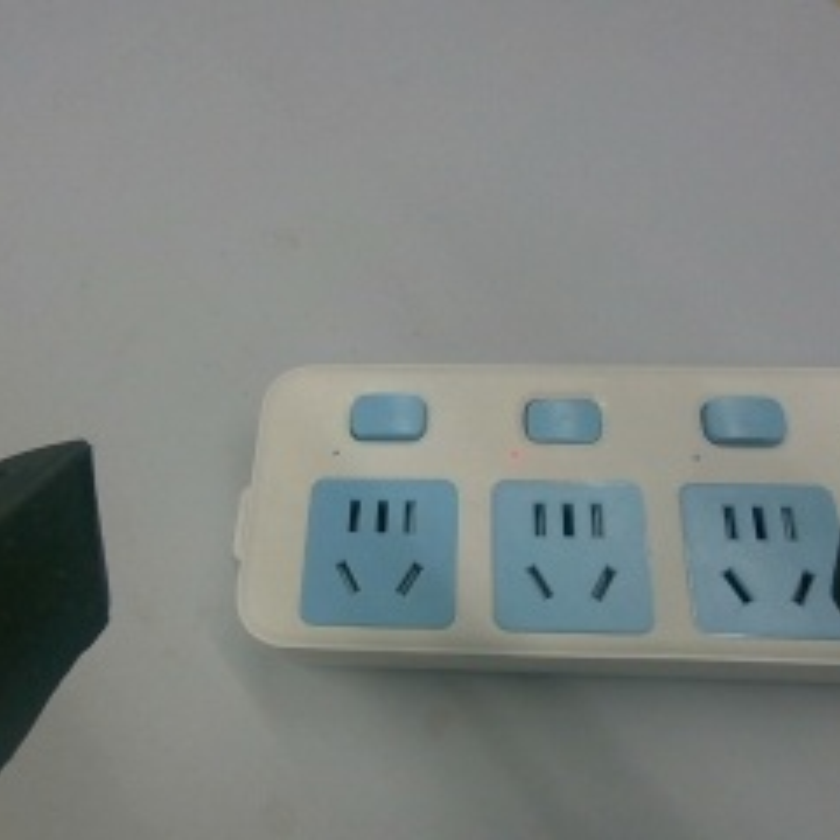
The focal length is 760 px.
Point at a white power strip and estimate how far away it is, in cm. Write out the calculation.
Position in the image: (509, 516)
Opposite edges: (596, 671), (602, 370)
Apparent size = √((602 − 596)² + (671 − 370)²) = 301 px
Actual size ≈ 7.1 cm
Distance = focal length × actual size ÷ apparent size = 760 × 7.1 ÷ 301 = 17.9 cm
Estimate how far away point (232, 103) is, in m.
0.28
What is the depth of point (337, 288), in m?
0.24
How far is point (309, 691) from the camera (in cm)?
18.6
